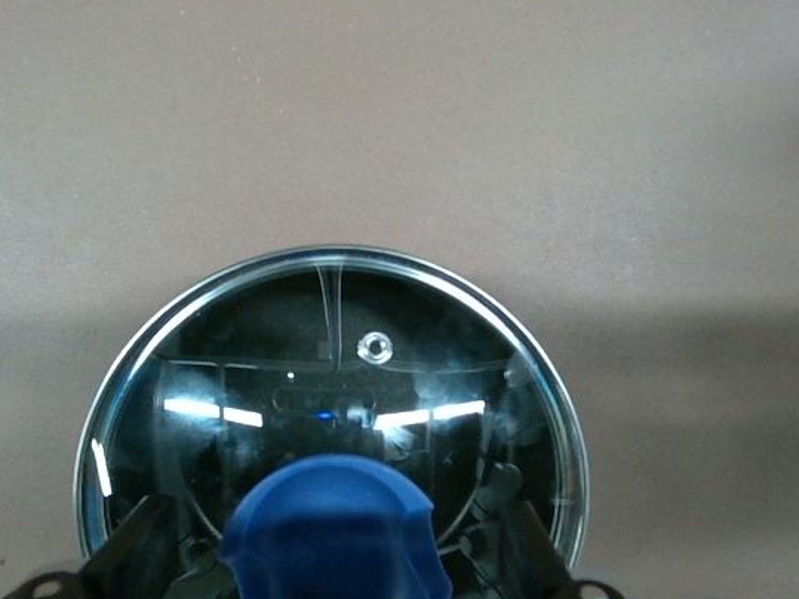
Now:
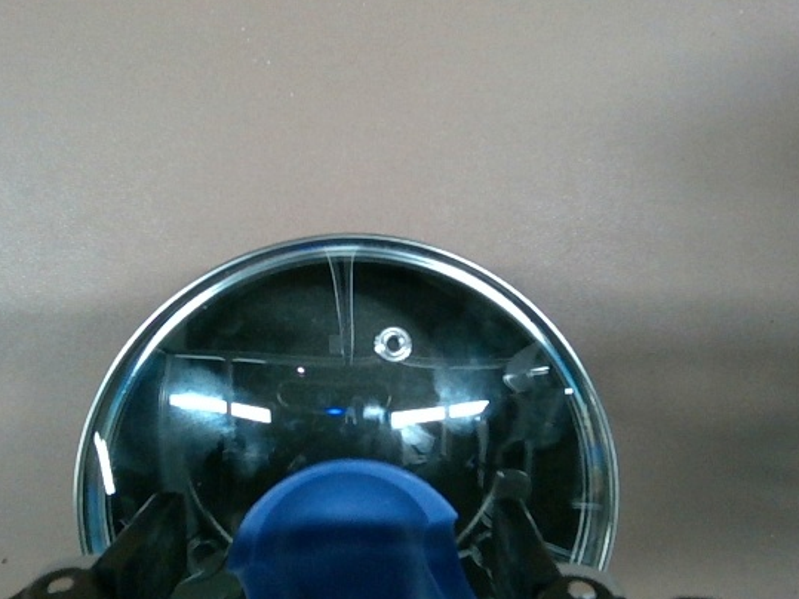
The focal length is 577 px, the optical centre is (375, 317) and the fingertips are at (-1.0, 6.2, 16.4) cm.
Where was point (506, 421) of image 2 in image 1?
[483, 422]
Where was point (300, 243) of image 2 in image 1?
[288, 254]
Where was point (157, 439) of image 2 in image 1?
[153, 440]
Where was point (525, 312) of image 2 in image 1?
[501, 318]
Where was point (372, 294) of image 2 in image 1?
[358, 301]
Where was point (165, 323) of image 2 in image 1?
[159, 330]
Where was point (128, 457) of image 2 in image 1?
[125, 456]
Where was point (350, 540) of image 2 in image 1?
[333, 530]
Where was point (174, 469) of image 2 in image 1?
[168, 468]
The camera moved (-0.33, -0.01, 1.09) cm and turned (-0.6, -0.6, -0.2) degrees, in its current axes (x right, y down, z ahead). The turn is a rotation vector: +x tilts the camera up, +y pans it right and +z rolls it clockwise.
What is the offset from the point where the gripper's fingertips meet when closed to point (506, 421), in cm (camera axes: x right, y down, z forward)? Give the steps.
In image 1: (483, 422)
Lens distortion: small
Without the rotation = (483, 422) rotated by (0.6, 0.6, 0.2) degrees = (489, 416)
Disparity in x = 489 − 506 = -17 px
Pixels from centre = 489 − 375 = 114 px
Depth = (focal length × move right − pixels from centre × move ahead) / disparity = (577 × (-0.33) − 114 × 1.09) / (-17) = (-190.41 − 124.26) / (-17) = -314.67 / (-17) = 18.5 cm
Right of the camera = (x − centre x) × depth / focal length = (506 − 375) × 18.5 / 577 = 4.2 cm
Down from the camera = (y − centre y) × depth / focal length = (421 − 317) × 18.5 / 577 = 3.3 cm
Offset = (right, down, depth) − fingertips = (4.2, 3.3, 18.5) − (-1.0, 6.2, 16.4) = (5.2, -2.9, 2.1) cm
If I closed now, would that point be between the fingertips? no
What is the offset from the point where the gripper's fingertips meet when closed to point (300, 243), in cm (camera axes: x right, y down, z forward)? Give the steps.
In image 1: (288, 254)
Lens distortion: small
Without the rotation = (288, 254) rotated by (0.6, 0.6, 0.2) degrees = (294, 248)
Disparity in x = 294 − 300 = -6 px, too small to triangulate
Depth by eye ≈ 17.8 cm
Right of the camera = (x − centre x) × depth / focal length = (300 − 375) × 17.8 / 577 = -2.3 cm
Down from the camera = (y − centre y) × depth / focal length = (243 − 317) × 17.8 / 577 = -2.3 cm
Offset = (right, down, depth) − fingertips = (-2.3, -2.3, 17.8) − (-1.0, 6.2, 16.4) = (-1.3, -8.5, 1.4) cm
If I closed now, would that point be between the fingertips? no
